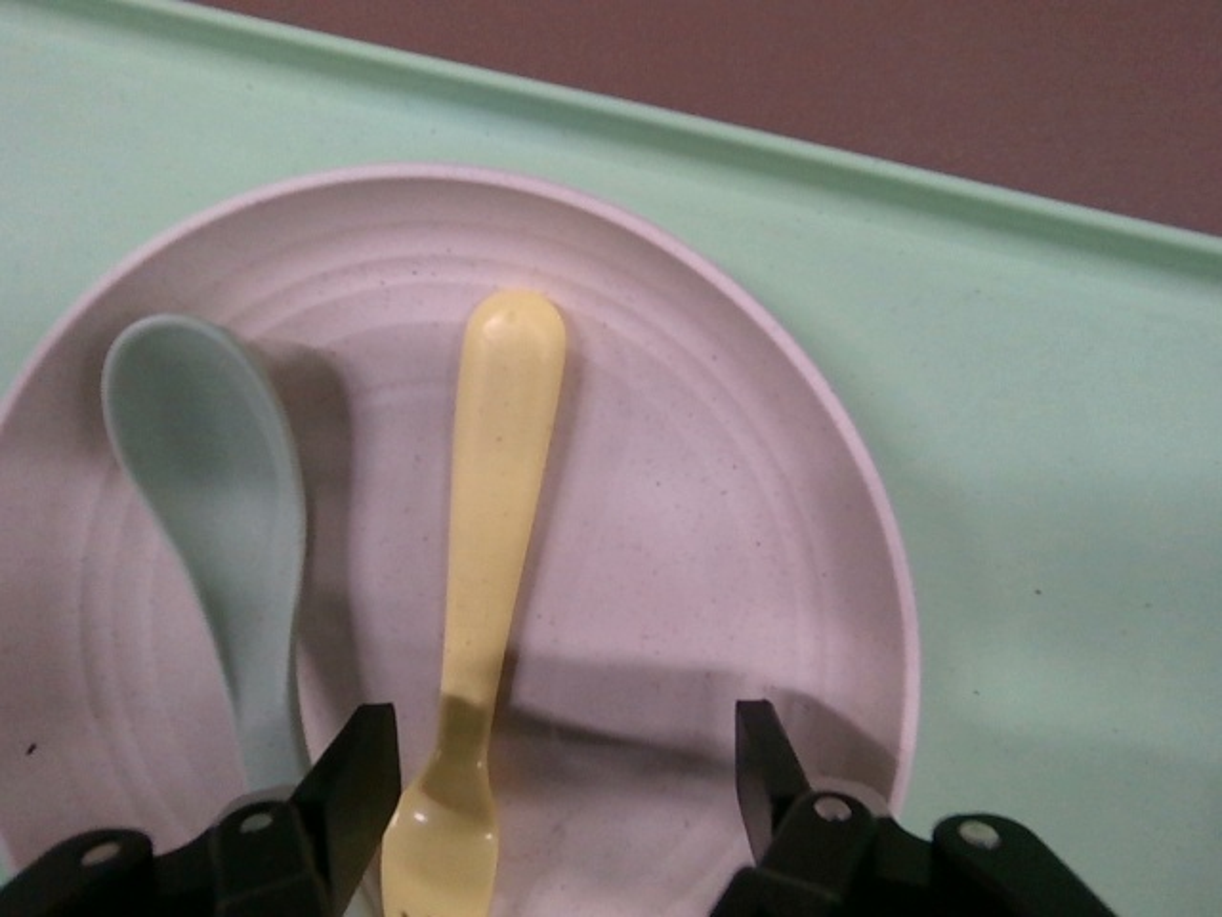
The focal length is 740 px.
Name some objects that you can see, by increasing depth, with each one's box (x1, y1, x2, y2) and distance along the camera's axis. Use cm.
- gray-green spoon: [103, 315, 307, 789]; 15.3 cm
- light green tray: [0, 0, 1222, 917]; 15.5 cm
- pink plate: [0, 166, 918, 917]; 15.8 cm
- yellow plastic fork: [382, 292, 565, 917]; 16.1 cm

